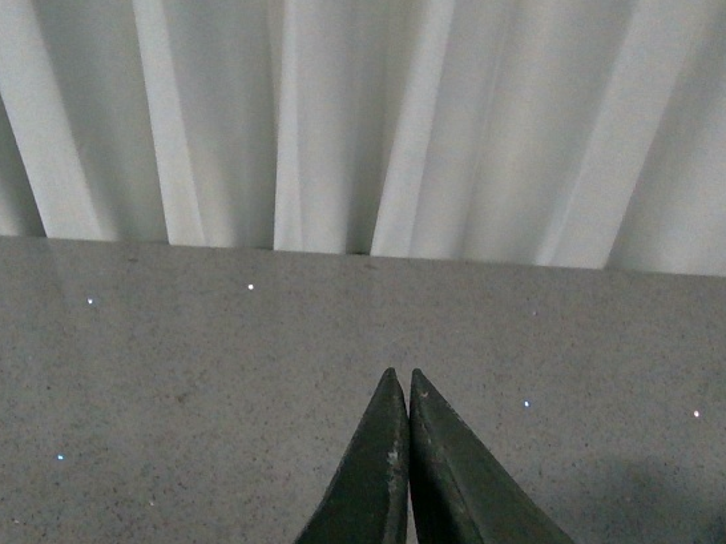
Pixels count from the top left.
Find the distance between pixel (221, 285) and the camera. The depth is 0.594 m.
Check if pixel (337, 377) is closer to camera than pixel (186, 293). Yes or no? yes
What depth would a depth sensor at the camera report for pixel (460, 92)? About 0.543 m.
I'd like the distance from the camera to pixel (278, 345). It's about 0.512 m away.
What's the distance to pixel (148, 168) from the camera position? It's about 0.616 m away.
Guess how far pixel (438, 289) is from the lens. Around 0.609 m.
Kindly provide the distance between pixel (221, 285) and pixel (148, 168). Looks like 0.168 m.
